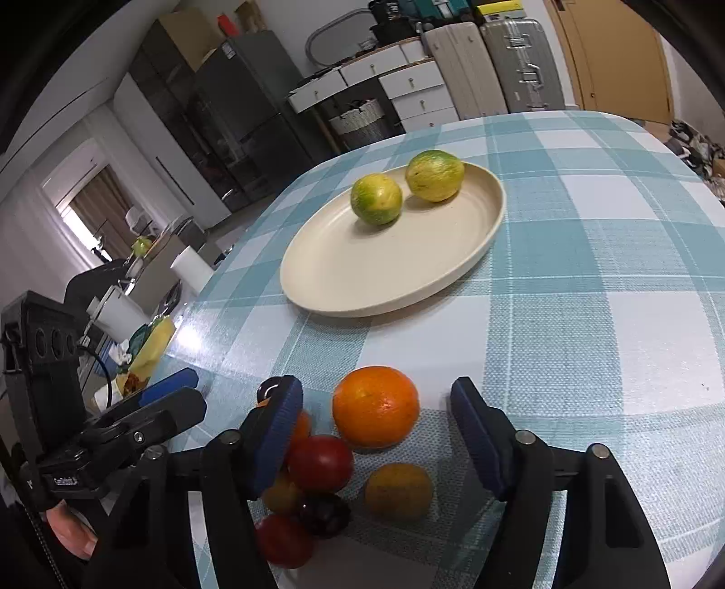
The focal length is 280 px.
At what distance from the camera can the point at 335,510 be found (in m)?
0.101

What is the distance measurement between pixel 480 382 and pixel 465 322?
39 millimetres

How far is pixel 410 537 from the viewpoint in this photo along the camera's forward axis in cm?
9.5

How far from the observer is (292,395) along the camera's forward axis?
4.28 inches

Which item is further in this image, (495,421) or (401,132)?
(401,132)

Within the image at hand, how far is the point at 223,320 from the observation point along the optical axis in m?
0.296

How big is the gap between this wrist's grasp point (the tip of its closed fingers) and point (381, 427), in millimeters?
20

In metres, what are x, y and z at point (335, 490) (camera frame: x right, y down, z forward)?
(-0.019, 0.083, 0.112)

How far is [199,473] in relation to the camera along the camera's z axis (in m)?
0.062

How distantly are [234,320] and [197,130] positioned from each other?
2726 millimetres

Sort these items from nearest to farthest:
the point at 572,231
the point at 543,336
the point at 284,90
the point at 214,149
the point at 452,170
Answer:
1. the point at 543,336
2. the point at 572,231
3. the point at 452,170
4. the point at 284,90
5. the point at 214,149

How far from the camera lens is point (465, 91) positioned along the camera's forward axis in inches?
43.85

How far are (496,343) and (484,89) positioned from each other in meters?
1.629

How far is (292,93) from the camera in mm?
1355

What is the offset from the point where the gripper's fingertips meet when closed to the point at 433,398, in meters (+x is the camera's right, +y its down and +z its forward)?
(0.029, 0.006, 0.007)

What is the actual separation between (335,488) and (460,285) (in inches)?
5.48

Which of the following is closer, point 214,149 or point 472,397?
point 472,397

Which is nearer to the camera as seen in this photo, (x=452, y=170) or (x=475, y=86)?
(x=452, y=170)

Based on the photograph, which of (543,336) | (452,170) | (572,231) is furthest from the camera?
(452,170)

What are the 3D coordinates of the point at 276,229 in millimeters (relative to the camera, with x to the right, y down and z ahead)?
(-154, -131, 400)

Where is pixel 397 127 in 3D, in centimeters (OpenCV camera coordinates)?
(14.5, -123.0, 153.2)

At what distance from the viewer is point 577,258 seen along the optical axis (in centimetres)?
14.3

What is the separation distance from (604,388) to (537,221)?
136mm

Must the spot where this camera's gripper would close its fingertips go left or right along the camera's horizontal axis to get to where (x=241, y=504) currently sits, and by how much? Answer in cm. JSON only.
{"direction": "left", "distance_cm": 3.4}

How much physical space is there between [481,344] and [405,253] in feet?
0.332

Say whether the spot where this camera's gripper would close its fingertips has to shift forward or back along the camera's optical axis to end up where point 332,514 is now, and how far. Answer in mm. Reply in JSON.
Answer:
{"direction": "back", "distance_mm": 30}

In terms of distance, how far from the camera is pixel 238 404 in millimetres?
196
